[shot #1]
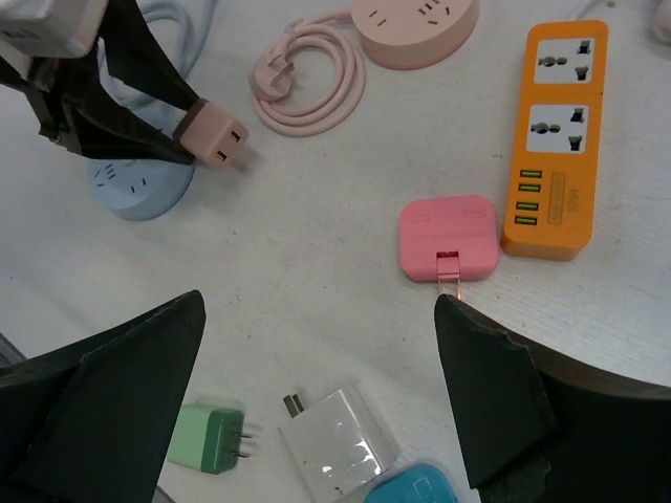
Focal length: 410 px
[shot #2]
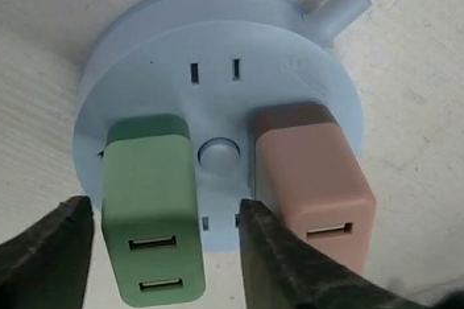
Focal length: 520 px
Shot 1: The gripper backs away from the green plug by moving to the right.
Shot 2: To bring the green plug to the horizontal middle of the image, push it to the right.
